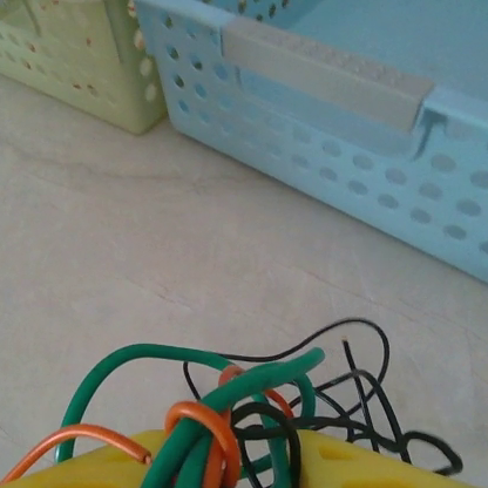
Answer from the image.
the yellow basket located at (75, 49) sideways correction ... Left 3.1 inches.
hand move to the blue basket located at (442, 120) ... Right 2.7 inches, then up 2.1 inches, then forward 3.5 inches.
fingers to the yellow basket located at (75, 49) forward along the gripper's axis ... 7.7 inches.
